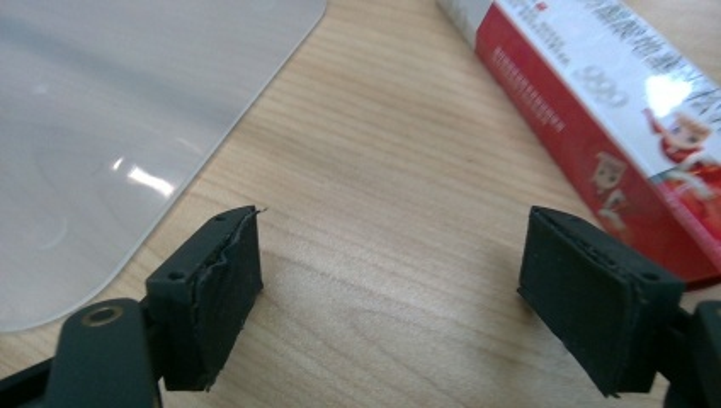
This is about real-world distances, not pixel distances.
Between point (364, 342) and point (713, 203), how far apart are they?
0.310 ft

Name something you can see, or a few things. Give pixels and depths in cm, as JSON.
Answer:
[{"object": "carton", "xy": [611, 119], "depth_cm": 10.5}]

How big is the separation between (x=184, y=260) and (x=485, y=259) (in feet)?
0.269

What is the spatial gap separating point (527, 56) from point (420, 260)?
0.255 feet

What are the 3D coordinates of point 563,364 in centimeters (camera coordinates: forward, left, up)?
(9.7, -5.4, -4.3)

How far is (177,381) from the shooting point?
62mm

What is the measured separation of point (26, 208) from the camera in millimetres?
116

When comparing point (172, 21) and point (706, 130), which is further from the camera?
point (172, 21)

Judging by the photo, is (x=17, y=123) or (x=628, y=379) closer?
(x=628, y=379)

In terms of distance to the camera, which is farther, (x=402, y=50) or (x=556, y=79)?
(x=402, y=50)

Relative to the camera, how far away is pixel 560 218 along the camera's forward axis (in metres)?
0.081

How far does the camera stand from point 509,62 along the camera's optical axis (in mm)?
132

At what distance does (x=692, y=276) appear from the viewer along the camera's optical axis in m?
0.093

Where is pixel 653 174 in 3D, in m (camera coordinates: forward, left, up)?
(0.097, -0.078, 0.008)

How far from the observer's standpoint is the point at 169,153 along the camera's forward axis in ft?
0.412

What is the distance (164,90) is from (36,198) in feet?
0.179

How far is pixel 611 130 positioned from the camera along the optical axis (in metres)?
0.104

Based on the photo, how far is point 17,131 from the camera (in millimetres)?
129
